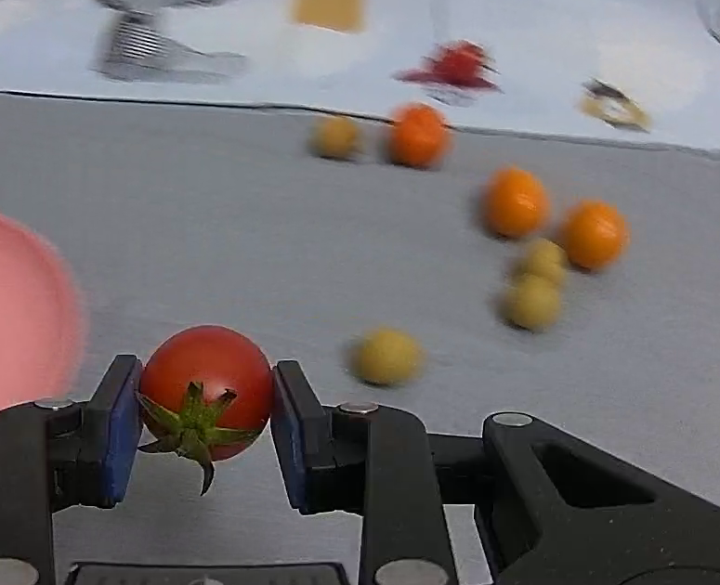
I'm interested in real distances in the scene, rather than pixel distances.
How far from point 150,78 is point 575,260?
13.08 inches

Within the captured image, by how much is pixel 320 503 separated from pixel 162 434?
4.5 centimetres

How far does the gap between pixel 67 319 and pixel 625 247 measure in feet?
1.052

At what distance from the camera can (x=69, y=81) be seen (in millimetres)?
479

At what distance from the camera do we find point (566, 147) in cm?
48.2

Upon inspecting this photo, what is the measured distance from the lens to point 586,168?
1.525 feet

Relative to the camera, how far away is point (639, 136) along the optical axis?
1.629 feet

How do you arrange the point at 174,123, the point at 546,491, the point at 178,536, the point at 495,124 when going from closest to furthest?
the point at 546,491 → the point at 178,536 → the point at 174,123 → the point at 495,124

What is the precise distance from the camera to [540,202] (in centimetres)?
39.6

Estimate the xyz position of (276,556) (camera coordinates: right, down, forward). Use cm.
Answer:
(-2.8, 10.2, 25.3)

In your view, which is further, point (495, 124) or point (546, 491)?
point (495, 124)

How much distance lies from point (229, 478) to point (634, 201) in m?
0.322

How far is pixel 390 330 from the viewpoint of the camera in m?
0.323

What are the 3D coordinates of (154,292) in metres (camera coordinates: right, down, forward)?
(-0.104, 0.001, 0.344)

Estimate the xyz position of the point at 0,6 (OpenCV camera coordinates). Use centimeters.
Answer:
(-32.6, -26.4, 54.2)

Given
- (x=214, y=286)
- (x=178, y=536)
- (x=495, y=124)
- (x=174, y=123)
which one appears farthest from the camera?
(x=495, y=124)

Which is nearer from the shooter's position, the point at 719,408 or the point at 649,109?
the point at 719,408

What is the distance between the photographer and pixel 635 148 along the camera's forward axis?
491mm

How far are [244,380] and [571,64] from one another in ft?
1.697

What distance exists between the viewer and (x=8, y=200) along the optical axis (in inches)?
14.96

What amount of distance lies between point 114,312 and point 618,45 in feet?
1.639

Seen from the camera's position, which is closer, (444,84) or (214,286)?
(214,286)

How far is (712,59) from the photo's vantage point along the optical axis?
58.3cm
